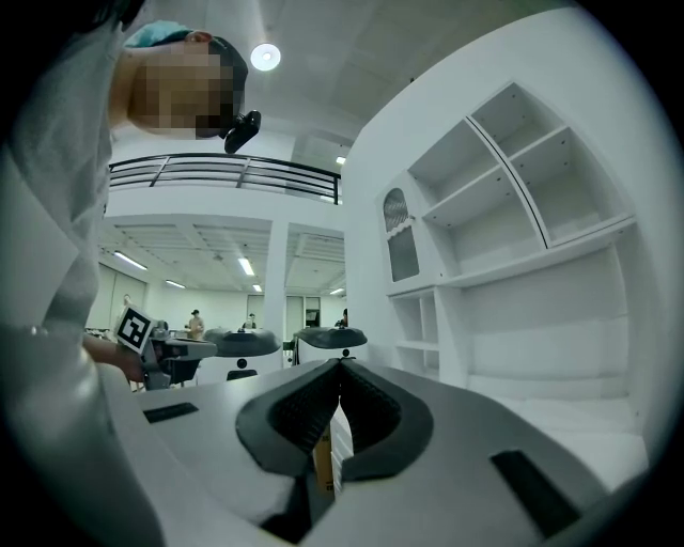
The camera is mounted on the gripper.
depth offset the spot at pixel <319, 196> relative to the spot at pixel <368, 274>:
67 cm.
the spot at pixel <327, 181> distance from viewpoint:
211 cm.
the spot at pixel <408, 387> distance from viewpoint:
7 cm.
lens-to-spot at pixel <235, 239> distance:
206 cm.
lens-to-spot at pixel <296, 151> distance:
248 cm.
